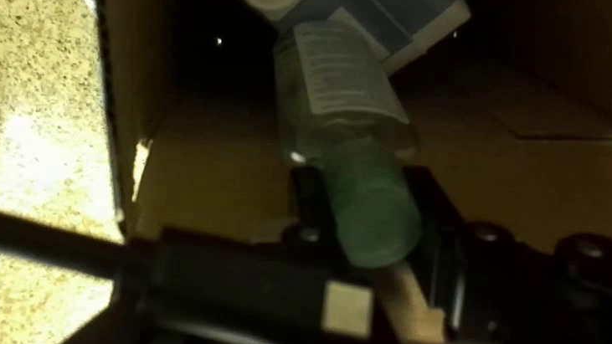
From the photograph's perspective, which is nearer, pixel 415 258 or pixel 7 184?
pixel 415 258

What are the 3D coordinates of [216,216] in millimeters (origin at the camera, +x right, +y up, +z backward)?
(-25, -12, -167)

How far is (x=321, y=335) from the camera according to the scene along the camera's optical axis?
0.093m

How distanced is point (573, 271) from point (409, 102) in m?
0.136

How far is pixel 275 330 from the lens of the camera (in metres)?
0.098

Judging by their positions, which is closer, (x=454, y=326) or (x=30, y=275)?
(x=454, y=326)

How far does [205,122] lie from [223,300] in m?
0.134

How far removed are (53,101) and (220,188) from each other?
0.331 m

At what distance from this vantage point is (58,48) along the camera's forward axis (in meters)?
0.444

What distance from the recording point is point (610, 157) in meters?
0.204

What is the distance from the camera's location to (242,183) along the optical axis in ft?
0.597

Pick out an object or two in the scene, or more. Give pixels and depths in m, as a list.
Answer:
- green cap (374, 211): 0.147 m

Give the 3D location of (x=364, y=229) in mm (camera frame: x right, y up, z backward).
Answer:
(14, -14, -148)

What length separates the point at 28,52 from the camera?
444mm

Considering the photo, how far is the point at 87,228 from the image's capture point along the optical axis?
0.492 m

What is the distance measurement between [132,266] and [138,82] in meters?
0.074

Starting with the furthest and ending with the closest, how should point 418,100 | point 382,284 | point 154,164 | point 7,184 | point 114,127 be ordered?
1. point 7,184
2. point 418,100
3. point 154,164
4. point 382,284
5. point 114,127

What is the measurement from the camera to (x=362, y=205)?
0.482ft
